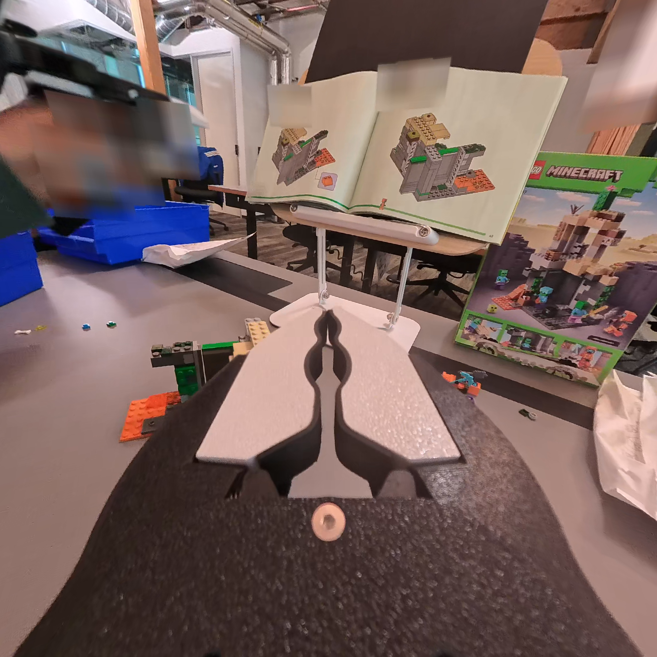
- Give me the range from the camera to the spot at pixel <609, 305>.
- 34.2 centimetres
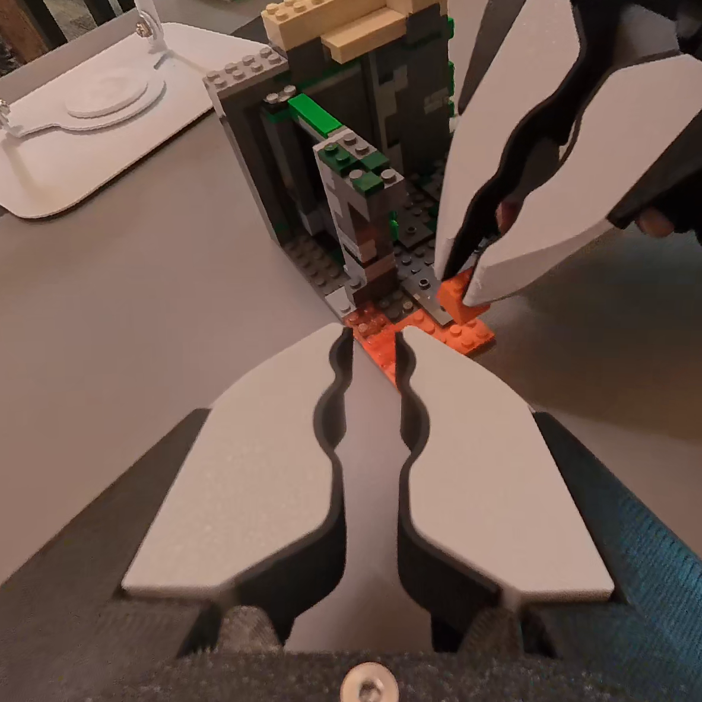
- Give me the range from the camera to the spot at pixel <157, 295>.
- 25.8 centimetres
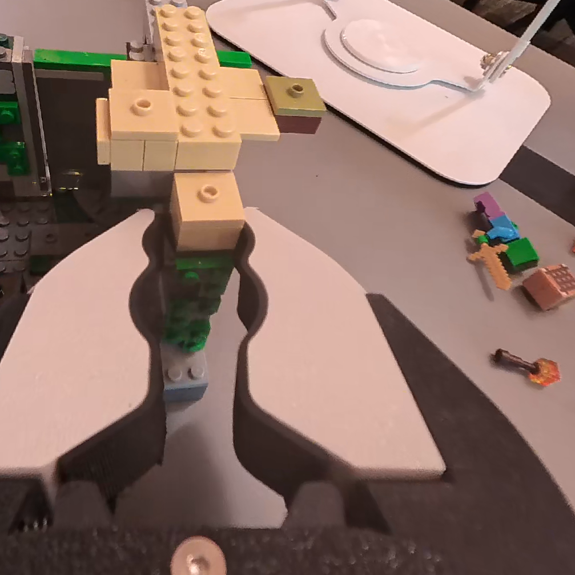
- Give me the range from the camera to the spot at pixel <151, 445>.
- 7.4 centimetres
